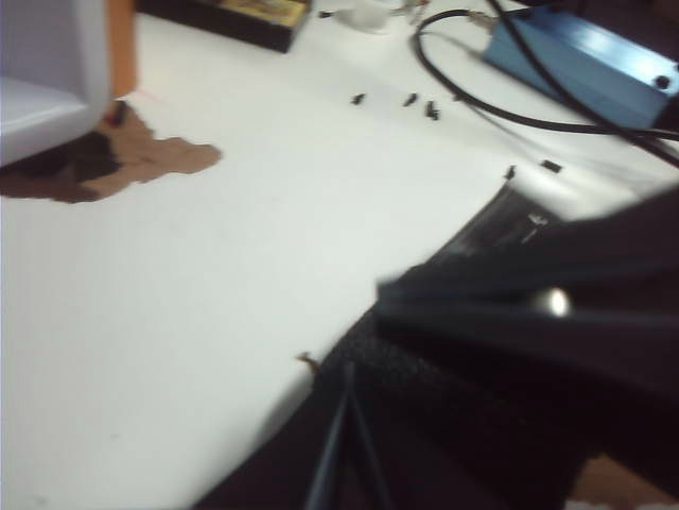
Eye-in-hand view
Question: How much distance separates the camera from the surface at column 564, row 201?
Answer: Approximately 277 mm.

Question: Estimate the camera's range to the surface at column 500, row 102.
Answer: Its depth is about 355 mm.

Question: Depth estimate for the surface at column 268, row 318, please.
Answer: Looks like 173 mm.

Question: From the viewpoint of this shot, is the surface at column 145, row 132 under 100 mm away? Return a boolean.
Answer: False

Question: How far from the camera would you say the surface at column 527, row 138 is?
Answer: The depth is 321 mm.

Question: What's the camera's distance to the surface at column 62, row 221?
Answer: 184 mm.

Question: How far does the camera sit from the surface at column 194, row 459?
Answer: Approximately 133 mm.

